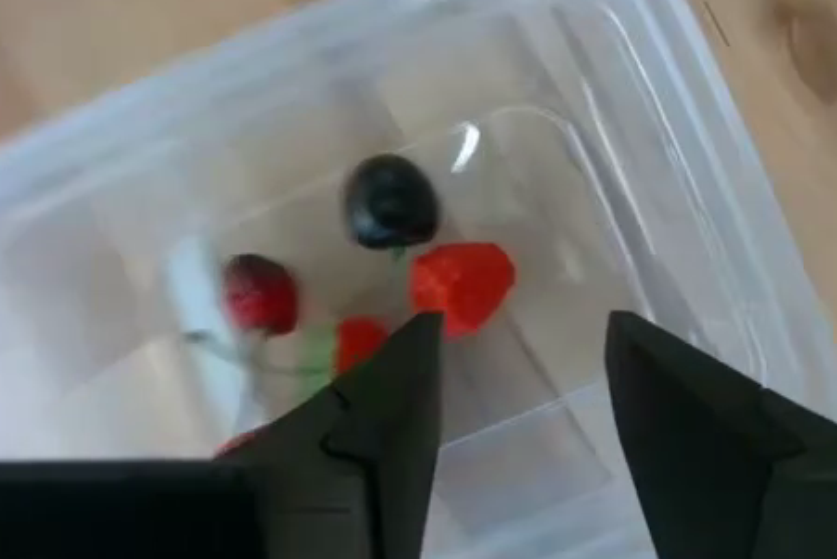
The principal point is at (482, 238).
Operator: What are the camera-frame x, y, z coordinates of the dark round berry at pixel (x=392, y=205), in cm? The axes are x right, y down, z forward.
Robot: (-2.3, -0.9, 15.4)
